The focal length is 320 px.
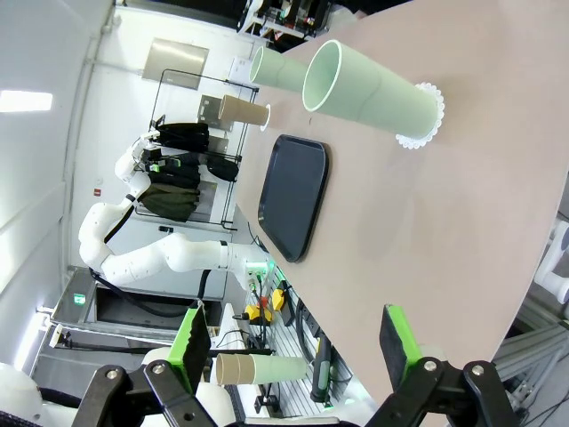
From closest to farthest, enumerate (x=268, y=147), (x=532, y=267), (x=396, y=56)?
(x=532, y=267) → (x=396, y=56) → (x=268, y=147)

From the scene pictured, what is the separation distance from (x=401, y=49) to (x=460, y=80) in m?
0.153

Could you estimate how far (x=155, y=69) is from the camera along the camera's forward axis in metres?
3.883

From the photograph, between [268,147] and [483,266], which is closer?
[483,266]

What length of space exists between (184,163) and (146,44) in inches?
72.22

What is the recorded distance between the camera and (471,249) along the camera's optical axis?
1.007ft

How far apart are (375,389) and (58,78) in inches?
153.41

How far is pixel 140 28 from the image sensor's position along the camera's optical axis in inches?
143.32

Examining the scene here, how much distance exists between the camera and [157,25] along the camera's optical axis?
3708 mm

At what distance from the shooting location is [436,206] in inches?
14.29

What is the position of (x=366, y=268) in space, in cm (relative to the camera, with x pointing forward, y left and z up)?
(47.5, -12.3, -6.6)

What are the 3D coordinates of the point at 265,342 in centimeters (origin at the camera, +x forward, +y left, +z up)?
(113.6, 7.3, -43.3)

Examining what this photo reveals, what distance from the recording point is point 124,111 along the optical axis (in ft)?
12.807

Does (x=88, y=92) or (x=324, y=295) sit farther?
(x=88, y=92)

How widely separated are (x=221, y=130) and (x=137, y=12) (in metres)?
2.244

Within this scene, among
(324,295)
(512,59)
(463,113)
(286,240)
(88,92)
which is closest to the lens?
(512,59)

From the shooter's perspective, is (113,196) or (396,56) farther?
(113,196)

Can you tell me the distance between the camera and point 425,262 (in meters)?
0.368

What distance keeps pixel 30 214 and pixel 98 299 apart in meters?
2.621

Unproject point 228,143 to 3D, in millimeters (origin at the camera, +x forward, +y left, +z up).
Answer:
(4528, 813, 1168)

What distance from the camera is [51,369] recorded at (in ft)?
8.188

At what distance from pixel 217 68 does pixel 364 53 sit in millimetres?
4234

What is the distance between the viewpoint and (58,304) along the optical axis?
11.168 feet
